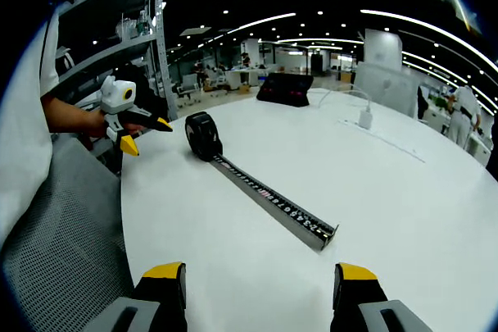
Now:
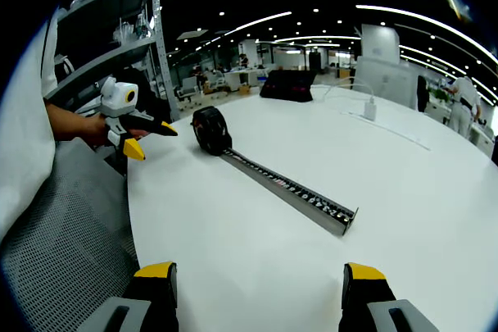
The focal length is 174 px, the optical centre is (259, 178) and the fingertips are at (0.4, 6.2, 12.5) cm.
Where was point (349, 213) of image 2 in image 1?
[329, 229]
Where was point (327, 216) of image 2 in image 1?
[307, 230]
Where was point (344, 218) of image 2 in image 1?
[323, 233]
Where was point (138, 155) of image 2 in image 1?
[133, 151]
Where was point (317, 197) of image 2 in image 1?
[299, 211]
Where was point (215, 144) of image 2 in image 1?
[205, 150]
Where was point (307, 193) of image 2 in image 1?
[290, 206]
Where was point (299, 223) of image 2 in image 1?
[280, 235]
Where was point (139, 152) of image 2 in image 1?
[134, 149]
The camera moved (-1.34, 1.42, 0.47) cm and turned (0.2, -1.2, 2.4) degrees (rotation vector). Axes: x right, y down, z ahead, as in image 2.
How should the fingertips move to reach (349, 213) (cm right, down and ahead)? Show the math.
Match in image 1: (329, 229)
Lens distortion: too large to triangulate
Depth ≈ 15.8 cm
Right of the camera ≈ 9.1 cm
Down from the camera ≈ 3.5 cm
From the fingertips = (right, down, depth) - fingertips = (9.1, 3.5, 15.8) - (0.4, 6.2, 12.5) = (8.7, -2.7, 3.3) cm
Between the fingers? no
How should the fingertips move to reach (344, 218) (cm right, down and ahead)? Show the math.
Match in image 1: (323, 233)
Lens distortion: too large to triangulate
Depth ≈ 15.5 cm
Right of the camera ≈ 8.4 cm
Down from the camera ≈ 3.9 cm
From the fingertips = (right, down, depth) - fingertips = (8.4, 3.9, 15.5) - (0.4, 6.2, 12.5) = (8.0, -2.3, 3.0) cm
Between the fingers? no
